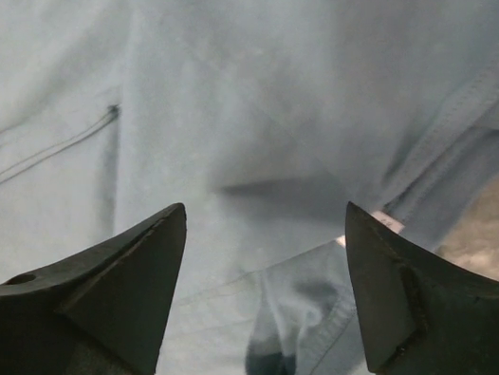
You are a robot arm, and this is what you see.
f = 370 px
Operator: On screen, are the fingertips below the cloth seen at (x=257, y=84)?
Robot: yes
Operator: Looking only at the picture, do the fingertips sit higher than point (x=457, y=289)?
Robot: yes
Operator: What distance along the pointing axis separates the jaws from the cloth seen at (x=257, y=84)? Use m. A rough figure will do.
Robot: 0.06
